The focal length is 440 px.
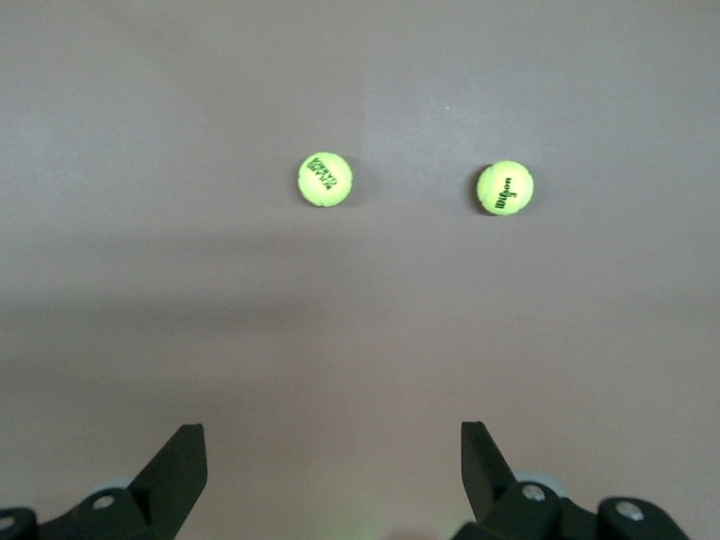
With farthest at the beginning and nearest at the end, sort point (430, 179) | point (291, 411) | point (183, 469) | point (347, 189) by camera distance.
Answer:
point (291, 411) > point (430, 179) > point (347, 189) > point (183, 469)

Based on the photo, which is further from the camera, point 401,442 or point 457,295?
point 401,442

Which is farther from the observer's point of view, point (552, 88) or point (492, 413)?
point (492, 413)

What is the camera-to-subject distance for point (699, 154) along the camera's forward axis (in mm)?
583

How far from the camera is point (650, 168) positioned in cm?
58.7

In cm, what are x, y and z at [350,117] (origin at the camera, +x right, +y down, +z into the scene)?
(-1.6, -20.5, 57.7)

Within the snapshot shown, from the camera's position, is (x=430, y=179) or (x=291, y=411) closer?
(x=430, y=179)

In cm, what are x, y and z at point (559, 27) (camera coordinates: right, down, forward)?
(25.3, -31.4, 55.4)

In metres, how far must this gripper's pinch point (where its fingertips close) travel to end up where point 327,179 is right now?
0.410

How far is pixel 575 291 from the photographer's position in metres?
0.620

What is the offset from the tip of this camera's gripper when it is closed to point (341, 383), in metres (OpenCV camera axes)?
(-0.020, 0.105, 0.481)

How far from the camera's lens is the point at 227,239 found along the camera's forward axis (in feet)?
1.988

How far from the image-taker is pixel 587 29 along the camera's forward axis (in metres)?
0.554

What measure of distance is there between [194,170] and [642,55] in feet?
2.003

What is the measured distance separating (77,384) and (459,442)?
1.917ft

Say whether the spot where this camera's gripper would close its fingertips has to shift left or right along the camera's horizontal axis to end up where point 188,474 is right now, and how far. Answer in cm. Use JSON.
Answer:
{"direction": "left", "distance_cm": 4.3}

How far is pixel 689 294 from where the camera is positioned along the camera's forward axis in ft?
2.032

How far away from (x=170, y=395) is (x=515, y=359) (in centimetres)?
51.7

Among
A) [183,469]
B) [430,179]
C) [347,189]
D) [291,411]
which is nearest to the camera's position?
[183,469]

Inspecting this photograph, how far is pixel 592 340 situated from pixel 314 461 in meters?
0.455

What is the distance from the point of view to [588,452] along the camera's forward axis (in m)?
0.667

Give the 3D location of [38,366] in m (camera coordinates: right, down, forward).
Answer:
(-0.482, 0.141, 0.642)

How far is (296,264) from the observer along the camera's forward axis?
2.010 ft

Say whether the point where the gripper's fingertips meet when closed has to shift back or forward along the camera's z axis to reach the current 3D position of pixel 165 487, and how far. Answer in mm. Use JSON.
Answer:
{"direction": "back", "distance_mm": 45}

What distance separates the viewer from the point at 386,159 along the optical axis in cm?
58.7

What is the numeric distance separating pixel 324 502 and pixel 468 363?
0.318m

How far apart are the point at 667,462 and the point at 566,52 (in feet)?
2.062
